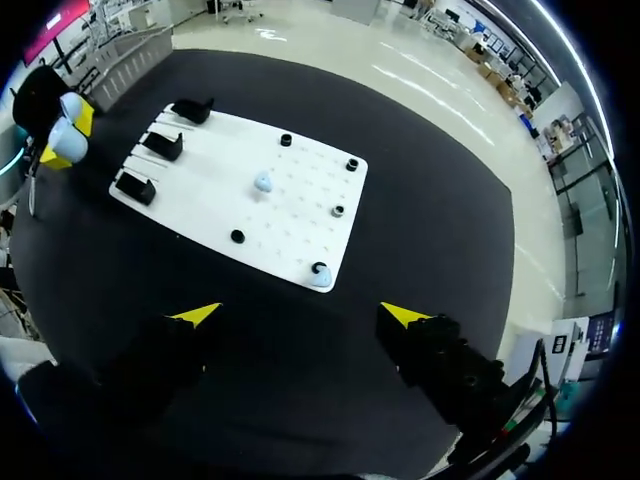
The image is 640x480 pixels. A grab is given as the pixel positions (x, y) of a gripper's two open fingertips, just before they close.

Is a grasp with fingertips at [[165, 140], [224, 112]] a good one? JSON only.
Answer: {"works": false, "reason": "blocked"}

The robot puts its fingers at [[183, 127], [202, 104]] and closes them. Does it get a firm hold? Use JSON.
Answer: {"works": true}

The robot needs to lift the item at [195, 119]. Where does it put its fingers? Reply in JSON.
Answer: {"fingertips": [[168, 115], [222, 116]]}

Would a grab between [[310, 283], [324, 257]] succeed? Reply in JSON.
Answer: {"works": true}

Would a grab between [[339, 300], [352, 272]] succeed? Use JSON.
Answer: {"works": false, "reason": "misses"}

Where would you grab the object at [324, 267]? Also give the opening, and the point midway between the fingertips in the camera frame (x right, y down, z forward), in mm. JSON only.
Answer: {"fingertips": [[307, 277], [330, 261]], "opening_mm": 27, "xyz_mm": [10, 33, 196]}

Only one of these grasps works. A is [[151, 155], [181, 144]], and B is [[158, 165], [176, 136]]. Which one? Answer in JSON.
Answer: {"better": "B", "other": "finger_hits_object"}

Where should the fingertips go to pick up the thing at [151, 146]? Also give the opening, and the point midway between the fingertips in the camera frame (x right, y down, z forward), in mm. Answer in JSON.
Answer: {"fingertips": [[156, 164], [175, 136]], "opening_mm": 42, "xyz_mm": [-168, -99, 194]}

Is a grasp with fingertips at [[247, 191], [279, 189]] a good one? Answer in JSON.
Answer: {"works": true}

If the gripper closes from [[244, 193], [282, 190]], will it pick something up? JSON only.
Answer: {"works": true}

